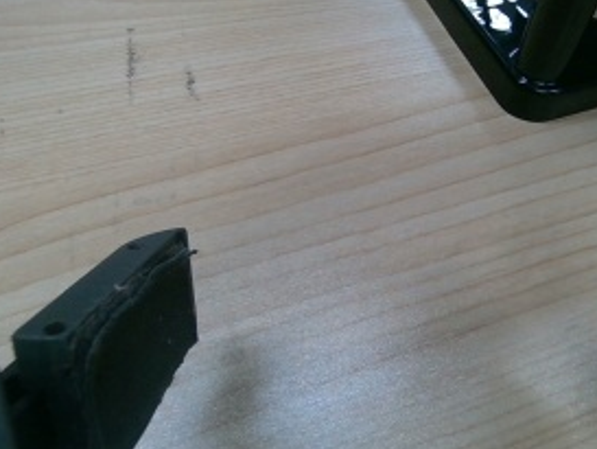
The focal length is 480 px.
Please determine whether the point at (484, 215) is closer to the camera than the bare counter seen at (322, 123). Yes
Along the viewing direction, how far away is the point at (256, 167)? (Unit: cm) 15.3 cm
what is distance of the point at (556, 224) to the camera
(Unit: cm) 13.3 cm
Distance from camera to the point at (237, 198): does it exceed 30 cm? No
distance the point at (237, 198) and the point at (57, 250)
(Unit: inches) 2.1 in
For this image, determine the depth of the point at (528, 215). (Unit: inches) 5.3 in
